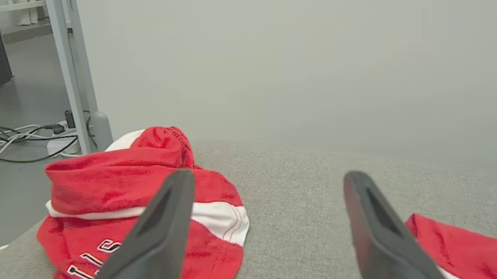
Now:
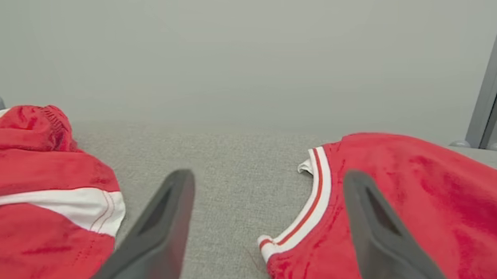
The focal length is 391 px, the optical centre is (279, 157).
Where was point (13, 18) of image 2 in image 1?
[121, 45]
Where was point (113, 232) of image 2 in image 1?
[241, 242]
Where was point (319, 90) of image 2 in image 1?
[403, 113]
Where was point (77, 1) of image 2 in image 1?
[179, 29]
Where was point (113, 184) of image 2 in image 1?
[237, 199]
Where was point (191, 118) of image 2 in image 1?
[275, 137]
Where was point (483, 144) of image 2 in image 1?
out of view
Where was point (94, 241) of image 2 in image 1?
[227, 249]
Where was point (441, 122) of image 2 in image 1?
out of view
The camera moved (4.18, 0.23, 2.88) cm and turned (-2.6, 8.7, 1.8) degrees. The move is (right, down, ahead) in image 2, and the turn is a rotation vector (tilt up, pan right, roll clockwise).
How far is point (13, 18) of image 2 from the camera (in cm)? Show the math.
Match in image 1: (121, 45)
Lens distortion: too large to triangulate
Estimated depth ~ 74.6 cm
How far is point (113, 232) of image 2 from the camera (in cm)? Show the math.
Match in image 1: (241, 242)
Lens distortion: small
Without the rotation = (241, 242) rotated by (2.6, -8.7, -1.8) degrees = (183, 228)
Shift in x = 183 - 113 = 70 px
Pixels from centre = 183 - 279 = -96 px
Depth = (focal length * move right - pixels from centre * move ahead) / shift = (391 * 4.18 - (-96) * 2.88) / 70 = (1634.38 - (-276.48)) / 70 = 1910.86 / 70 = 27.3 cm
